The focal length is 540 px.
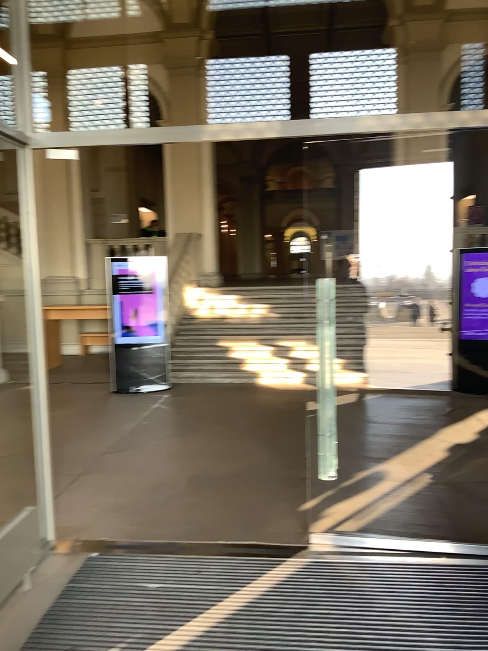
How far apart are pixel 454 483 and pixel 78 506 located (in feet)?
8.65

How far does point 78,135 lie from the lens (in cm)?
294

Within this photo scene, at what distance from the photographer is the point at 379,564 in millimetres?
2857

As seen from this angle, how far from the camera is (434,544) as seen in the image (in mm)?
3020

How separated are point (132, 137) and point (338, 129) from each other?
3.68 ft

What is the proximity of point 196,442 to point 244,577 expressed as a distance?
2.26 m

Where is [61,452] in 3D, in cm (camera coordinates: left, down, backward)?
(157, 116, -466)

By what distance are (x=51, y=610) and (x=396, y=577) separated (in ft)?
5.56

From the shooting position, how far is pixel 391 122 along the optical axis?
274 centimetres

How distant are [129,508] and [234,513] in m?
0.70

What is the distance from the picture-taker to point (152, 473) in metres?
4.22

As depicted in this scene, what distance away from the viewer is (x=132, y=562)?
9.66ft

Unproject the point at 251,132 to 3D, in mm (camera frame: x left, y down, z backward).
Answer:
(-47, -1013, -2943)

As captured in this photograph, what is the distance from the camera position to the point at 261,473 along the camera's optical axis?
165 inches

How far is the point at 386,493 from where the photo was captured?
3.74 meters

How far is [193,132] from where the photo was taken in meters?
2.99

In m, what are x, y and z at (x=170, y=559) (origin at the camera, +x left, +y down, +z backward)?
(0.40, 1.32, -2.96)
